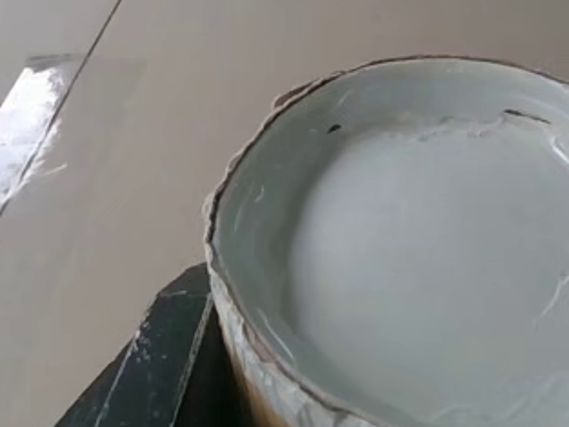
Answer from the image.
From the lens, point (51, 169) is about 329 mm away.
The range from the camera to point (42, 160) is 333 mm.
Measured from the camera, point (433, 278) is 72 mm away.
